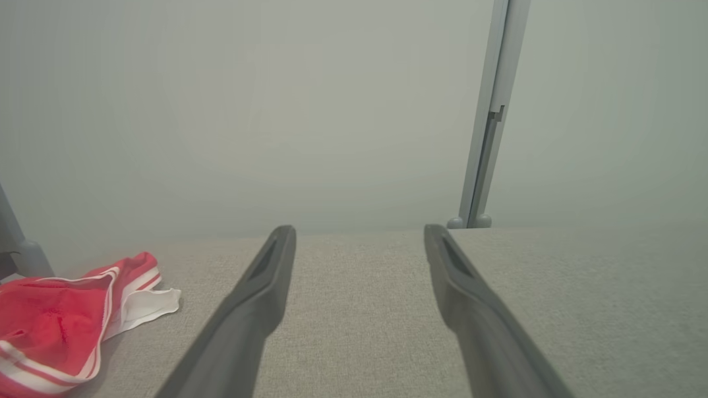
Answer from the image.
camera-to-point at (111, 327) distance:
281 millimetres
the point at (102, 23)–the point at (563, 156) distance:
962 millimetres
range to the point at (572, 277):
356 millimetres
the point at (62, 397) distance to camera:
229 millimetres
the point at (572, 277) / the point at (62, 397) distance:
486 millimetres
